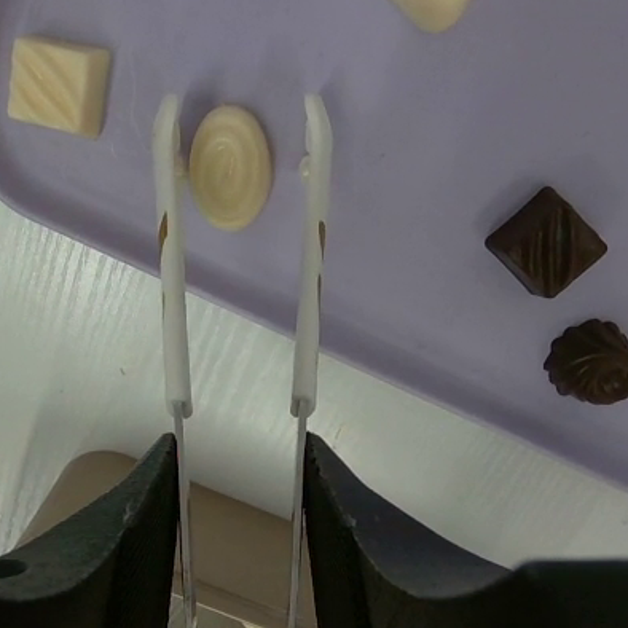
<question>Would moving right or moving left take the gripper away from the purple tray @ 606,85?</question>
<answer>left</answer>
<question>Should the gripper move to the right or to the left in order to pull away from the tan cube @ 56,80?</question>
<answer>right</answer>
